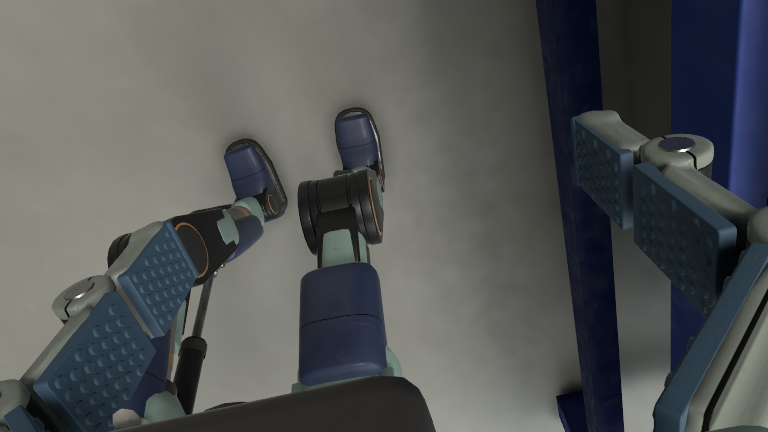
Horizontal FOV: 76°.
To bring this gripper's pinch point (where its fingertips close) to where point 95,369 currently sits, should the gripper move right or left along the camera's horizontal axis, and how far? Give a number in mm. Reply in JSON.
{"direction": "left", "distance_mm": 68}

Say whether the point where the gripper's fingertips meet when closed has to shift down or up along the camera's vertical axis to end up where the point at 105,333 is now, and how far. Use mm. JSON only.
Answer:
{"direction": "down", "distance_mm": 36}

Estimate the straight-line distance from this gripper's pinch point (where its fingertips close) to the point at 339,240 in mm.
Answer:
406

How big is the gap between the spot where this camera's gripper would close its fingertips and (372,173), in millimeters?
539

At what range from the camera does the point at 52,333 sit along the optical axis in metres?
1.33

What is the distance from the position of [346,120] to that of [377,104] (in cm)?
8.1

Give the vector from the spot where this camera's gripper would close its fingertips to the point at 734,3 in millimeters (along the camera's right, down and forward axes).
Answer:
(165, -92, 55)

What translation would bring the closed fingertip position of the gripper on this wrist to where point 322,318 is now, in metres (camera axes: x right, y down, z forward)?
(-0.056, 0.105, 0.311)

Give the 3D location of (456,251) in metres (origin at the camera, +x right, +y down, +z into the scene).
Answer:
(0.181, 0.089, 1.238)

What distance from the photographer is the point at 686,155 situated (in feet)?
0.39

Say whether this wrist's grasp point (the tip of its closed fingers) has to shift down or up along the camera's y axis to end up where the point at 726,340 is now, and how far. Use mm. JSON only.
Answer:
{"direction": "down", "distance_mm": 24}

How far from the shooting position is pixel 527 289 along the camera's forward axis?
51.26 inches

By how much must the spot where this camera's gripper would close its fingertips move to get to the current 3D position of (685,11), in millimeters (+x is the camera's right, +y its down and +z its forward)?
(166, -104, 93)

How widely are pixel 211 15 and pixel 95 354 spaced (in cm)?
97.1

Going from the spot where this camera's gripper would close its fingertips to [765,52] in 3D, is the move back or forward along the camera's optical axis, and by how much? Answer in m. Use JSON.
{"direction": "forward", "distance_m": 0.061}

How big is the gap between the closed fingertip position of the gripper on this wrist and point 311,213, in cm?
44.3

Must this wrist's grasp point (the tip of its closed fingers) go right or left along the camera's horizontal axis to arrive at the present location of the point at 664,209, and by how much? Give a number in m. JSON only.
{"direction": "right", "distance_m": 0.068}

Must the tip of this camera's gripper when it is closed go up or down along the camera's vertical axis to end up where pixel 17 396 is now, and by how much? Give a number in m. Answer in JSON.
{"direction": "down", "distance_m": 0.044}

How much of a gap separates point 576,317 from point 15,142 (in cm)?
125.4

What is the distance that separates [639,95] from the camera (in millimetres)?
1060
